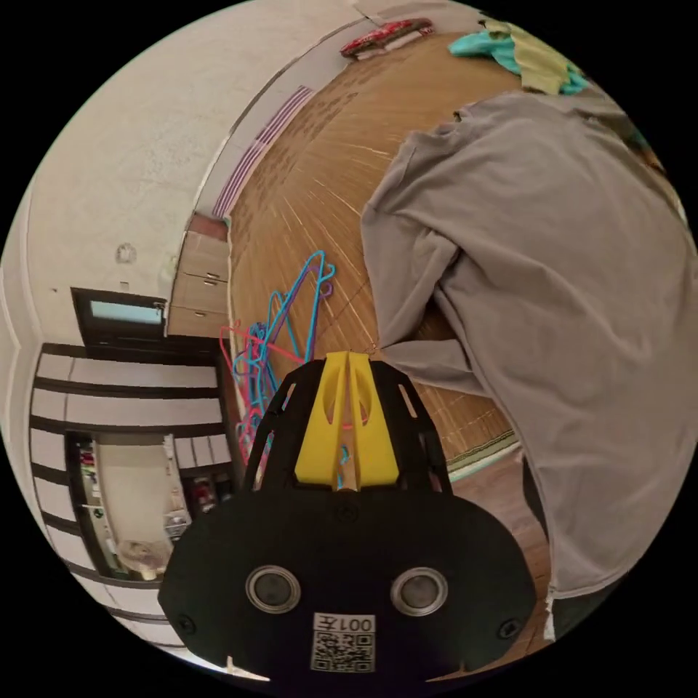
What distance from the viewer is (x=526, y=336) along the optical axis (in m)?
0.15

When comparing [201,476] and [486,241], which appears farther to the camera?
[201,476]

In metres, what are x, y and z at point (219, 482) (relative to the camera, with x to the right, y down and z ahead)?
(-1.679, 1.628, 1.924)

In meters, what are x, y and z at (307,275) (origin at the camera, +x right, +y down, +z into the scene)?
(-0.099, -0.164, 0.412)

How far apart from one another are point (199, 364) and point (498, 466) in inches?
130.27

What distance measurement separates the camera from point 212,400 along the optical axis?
232.3 centimetres

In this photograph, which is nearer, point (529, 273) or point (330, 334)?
point (529, 273)

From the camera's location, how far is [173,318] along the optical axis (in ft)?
4.59

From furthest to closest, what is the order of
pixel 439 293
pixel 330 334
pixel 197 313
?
pixel 197 313, pixel 330 334, pixel 439 293

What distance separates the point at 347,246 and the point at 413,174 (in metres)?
0.17

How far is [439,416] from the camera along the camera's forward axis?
0.22 metres

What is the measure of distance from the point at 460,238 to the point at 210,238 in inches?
63.11

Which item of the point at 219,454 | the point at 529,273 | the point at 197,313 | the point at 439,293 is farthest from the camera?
the point at 219,454

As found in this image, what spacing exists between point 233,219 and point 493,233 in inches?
64.18

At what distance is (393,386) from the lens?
96 mm

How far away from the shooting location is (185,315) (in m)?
1.46

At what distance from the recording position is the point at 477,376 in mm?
177

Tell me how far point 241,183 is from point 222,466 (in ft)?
9.52

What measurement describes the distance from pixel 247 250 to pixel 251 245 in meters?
0.04

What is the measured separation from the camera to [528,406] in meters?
0.14

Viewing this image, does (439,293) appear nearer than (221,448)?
Yes

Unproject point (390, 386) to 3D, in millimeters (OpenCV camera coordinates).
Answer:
(17, 16, 96)

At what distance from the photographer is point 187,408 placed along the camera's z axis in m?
2.00
